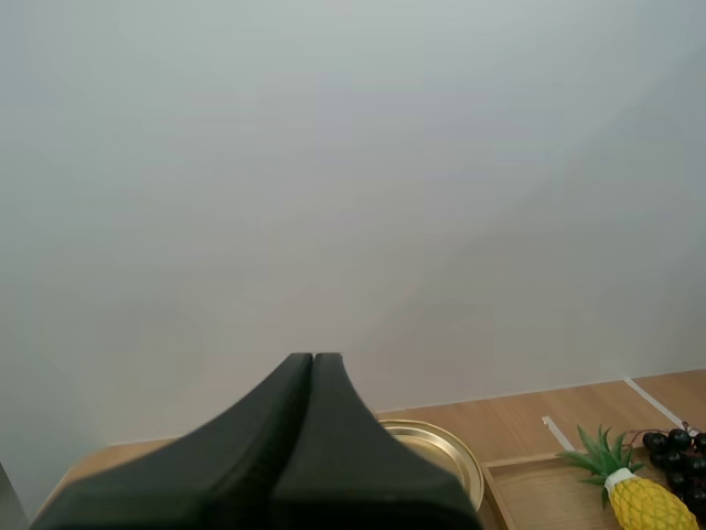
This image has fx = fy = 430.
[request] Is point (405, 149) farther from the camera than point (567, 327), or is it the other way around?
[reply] point (567, 327)
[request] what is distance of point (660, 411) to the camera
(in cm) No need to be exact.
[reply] 60
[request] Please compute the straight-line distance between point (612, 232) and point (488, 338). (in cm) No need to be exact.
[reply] 23
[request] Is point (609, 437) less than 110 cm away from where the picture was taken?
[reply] yes
